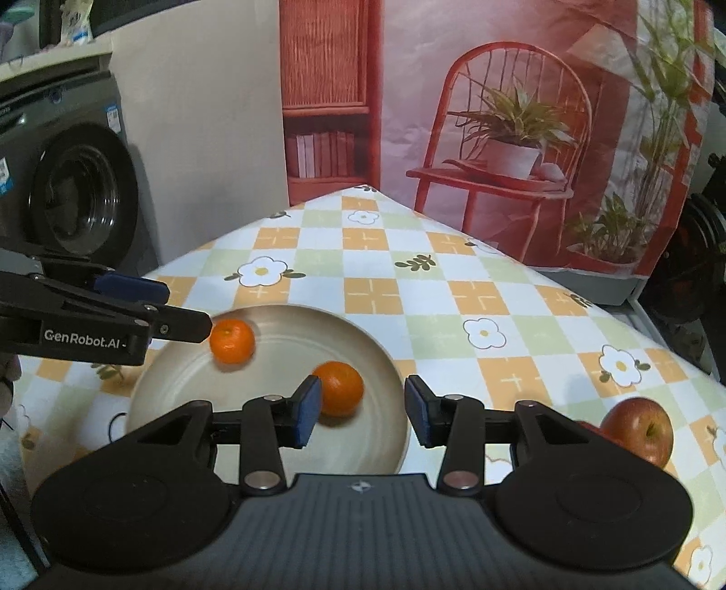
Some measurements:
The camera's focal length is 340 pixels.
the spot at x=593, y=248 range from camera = 33.2 inches
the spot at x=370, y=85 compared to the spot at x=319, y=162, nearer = the spot at x=370, y=85
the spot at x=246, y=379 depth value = 9.6 inches
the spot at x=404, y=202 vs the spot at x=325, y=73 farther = the spot at x=404, y=202
